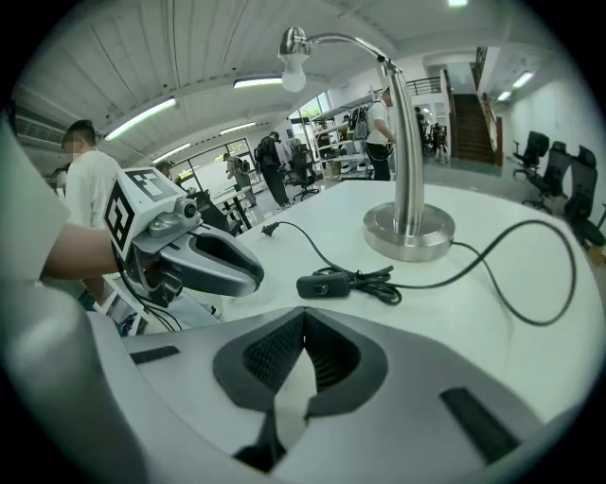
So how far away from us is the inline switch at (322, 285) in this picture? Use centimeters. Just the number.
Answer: 16.1
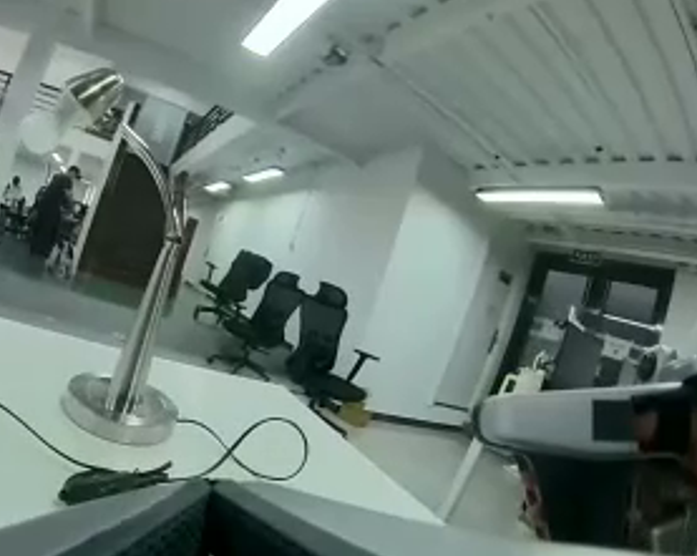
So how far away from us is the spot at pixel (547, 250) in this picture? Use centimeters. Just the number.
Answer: 515.0
